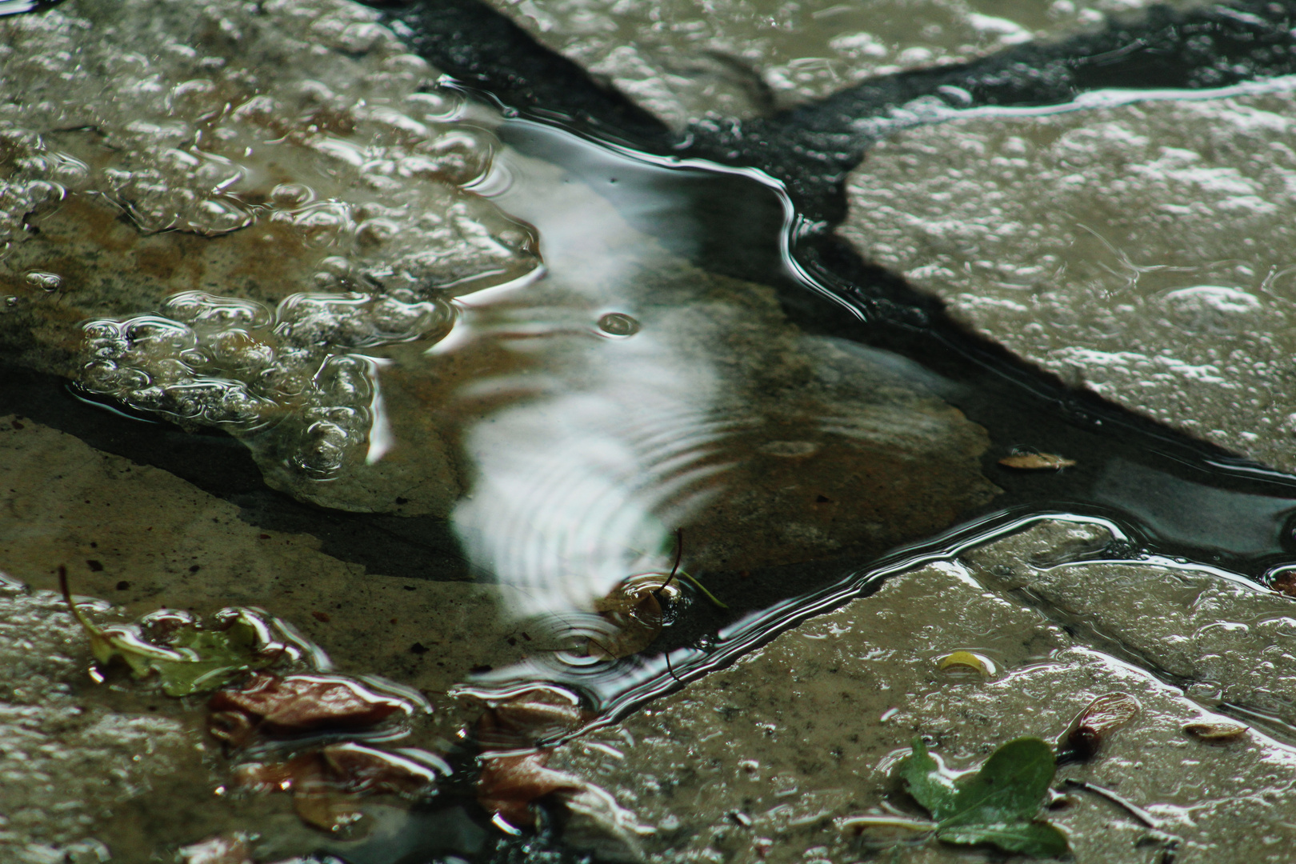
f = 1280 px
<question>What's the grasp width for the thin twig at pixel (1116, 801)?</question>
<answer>~2 mm.</answer>
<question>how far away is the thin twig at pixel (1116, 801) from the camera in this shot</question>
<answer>~304 mm.</answer>
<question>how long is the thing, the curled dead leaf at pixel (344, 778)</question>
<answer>~50 mm.</answer>
